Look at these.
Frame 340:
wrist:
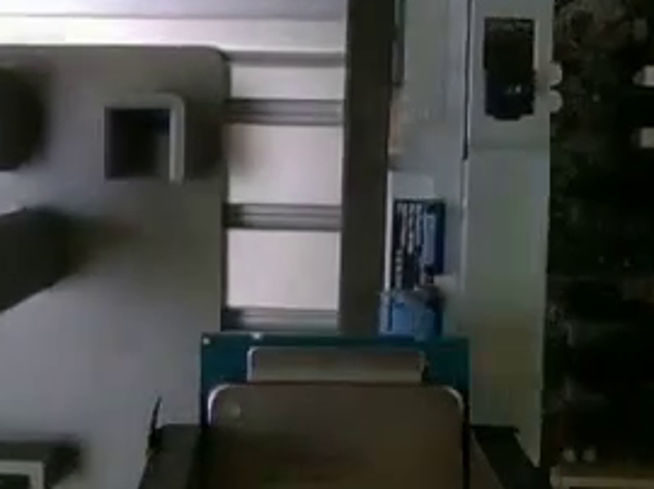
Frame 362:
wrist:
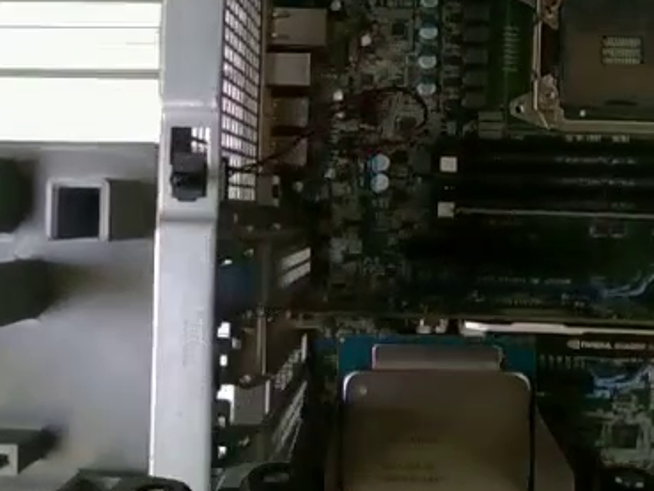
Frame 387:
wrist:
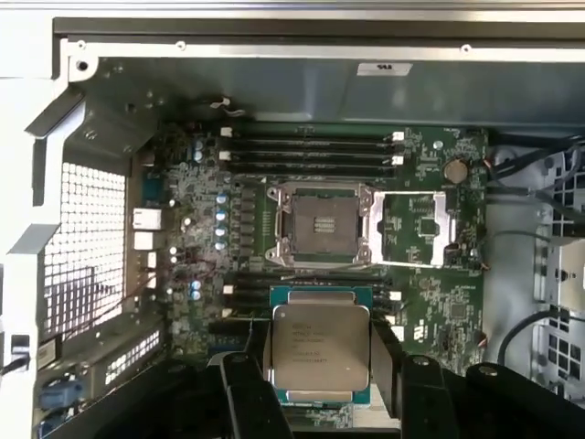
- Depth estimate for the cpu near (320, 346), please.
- 15.9 centimetres
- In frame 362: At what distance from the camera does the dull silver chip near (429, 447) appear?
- 15.9 centimetres
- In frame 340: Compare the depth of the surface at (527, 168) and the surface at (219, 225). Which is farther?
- the surface at (219, 225)
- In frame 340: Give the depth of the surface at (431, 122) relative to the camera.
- 23.7 centimetres
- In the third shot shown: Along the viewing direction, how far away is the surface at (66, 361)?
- 21.9 centimetres
